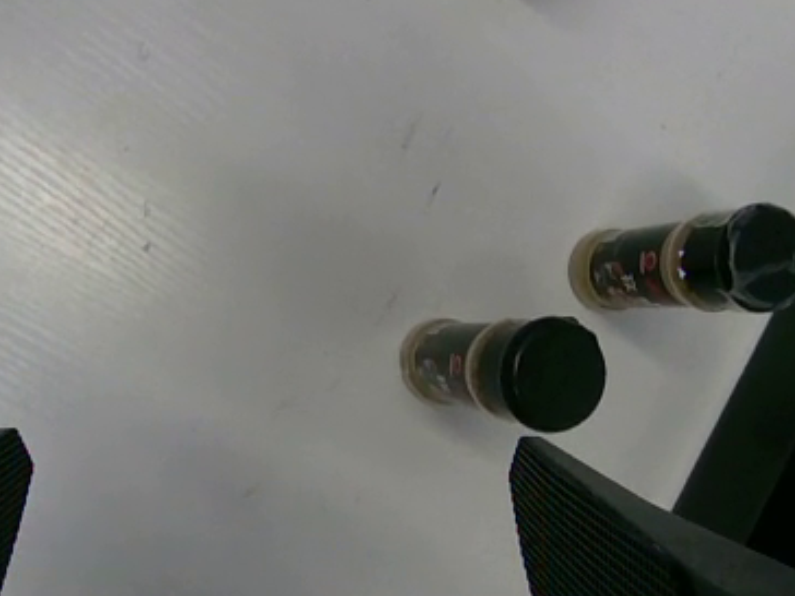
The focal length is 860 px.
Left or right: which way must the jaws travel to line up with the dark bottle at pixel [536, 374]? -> right
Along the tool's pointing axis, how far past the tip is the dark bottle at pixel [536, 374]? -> 9.8 cm
